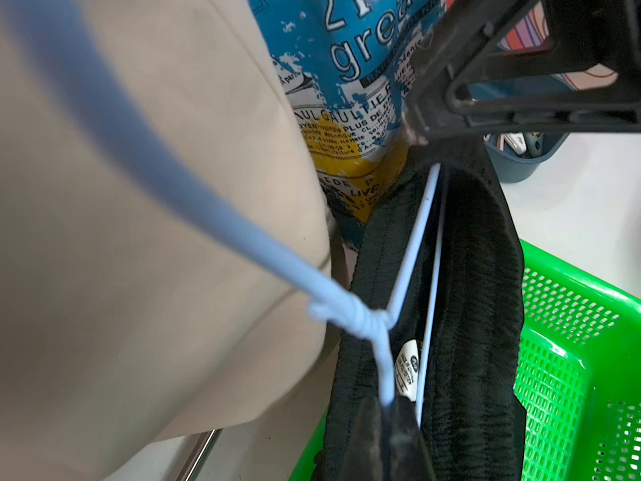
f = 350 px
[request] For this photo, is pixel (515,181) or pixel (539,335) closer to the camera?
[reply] pixel (539,335)
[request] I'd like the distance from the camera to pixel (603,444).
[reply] 28.9 cm
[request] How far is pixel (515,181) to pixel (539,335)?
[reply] 19.8 cm
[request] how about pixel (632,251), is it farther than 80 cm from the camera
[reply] no
